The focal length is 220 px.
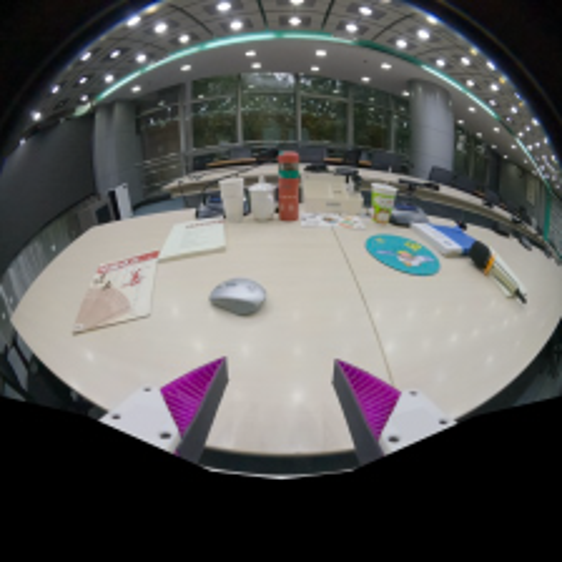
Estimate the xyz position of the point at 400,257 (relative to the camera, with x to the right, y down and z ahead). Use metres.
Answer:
(0.300, -0.058, 0.496)

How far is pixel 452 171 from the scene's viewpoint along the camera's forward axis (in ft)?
8.77

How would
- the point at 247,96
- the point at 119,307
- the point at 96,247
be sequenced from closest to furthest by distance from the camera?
1. the point at 119,307
2. the point at 96,247
3. the point at 247,96

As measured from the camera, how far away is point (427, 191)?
5.440 ft

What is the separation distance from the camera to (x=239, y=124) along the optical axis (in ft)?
13.42

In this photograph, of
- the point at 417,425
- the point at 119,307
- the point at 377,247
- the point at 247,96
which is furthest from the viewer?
the point at 247,96

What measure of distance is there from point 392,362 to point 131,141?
19.571ft

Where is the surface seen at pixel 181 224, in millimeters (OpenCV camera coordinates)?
(-342, -192, 685)

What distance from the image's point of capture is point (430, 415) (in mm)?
68

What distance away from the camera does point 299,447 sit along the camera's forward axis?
0.18 meters

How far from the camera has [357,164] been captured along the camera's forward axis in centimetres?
275.4

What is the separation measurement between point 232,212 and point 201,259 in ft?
0.80

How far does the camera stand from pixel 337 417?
0.20m

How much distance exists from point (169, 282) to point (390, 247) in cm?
55.6

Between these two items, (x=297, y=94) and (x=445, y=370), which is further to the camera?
(x=297, y=94)

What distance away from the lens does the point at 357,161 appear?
8.972ft

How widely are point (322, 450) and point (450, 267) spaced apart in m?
0.55

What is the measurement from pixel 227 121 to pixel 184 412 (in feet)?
18.37

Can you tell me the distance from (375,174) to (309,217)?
1.70 m

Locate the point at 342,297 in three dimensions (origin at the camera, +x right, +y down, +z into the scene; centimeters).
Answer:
(10.9, 3.0, 38.0)

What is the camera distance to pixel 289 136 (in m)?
4.43

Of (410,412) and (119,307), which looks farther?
(119,307)

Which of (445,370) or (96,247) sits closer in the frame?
(445,370)
